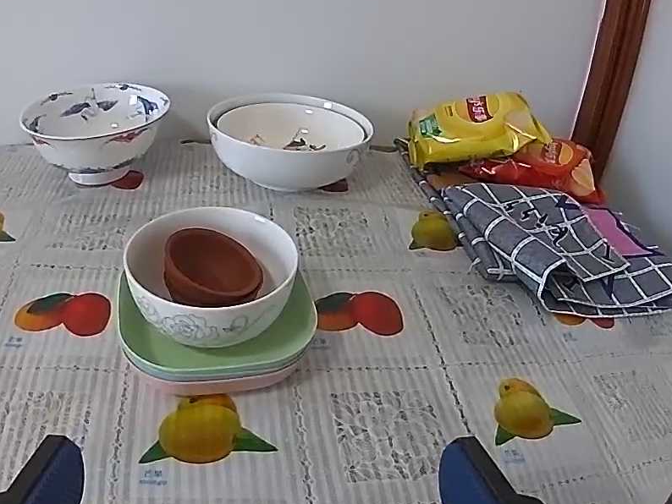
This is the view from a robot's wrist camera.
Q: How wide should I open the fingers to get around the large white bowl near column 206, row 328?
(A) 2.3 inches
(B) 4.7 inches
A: (B)
